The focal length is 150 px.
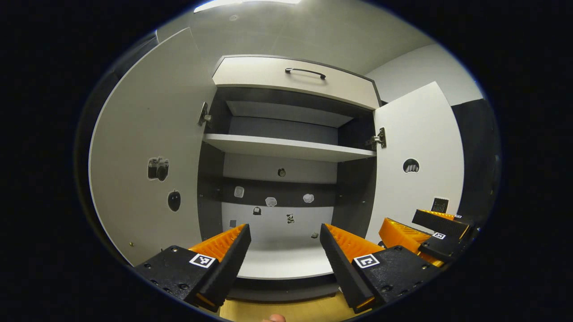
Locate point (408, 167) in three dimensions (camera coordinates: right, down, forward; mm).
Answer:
(261, 10, 225)

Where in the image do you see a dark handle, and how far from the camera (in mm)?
(305,71), 310 mm

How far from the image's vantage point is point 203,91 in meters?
0.22

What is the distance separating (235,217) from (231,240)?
51.3 centimetres

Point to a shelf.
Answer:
(286, 147)

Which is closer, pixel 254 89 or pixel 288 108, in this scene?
pixel 254 89

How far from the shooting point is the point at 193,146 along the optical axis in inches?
9.54

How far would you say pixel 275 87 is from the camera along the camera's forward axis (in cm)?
30.1

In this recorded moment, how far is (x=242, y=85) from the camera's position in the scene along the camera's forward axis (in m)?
0.29

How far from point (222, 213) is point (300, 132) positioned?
52.2 centimetres

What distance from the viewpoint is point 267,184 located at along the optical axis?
57.0cm

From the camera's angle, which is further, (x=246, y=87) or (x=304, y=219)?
(x=304, y=219)

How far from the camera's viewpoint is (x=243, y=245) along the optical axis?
0.368 ft

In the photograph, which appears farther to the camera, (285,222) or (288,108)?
(285,222)

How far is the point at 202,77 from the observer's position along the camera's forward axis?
0.20 metres

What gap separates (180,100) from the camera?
0.517 feet

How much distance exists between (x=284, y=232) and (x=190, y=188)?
47.6cm

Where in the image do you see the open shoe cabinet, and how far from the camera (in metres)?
(286, 178), 0.578 metres

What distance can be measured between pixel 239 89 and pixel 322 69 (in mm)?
239

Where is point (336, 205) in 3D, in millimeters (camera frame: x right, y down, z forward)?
(212, 206, 564)
